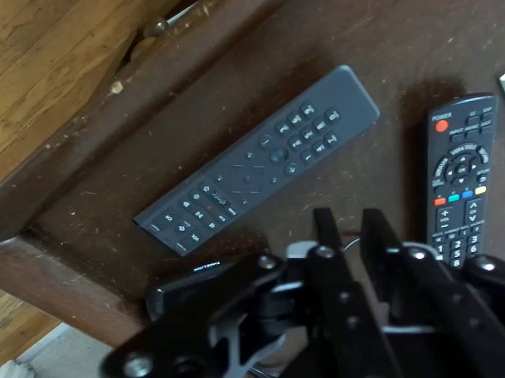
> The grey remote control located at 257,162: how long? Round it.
17 centimeters
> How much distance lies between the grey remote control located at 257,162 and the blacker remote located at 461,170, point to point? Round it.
15 centimeters
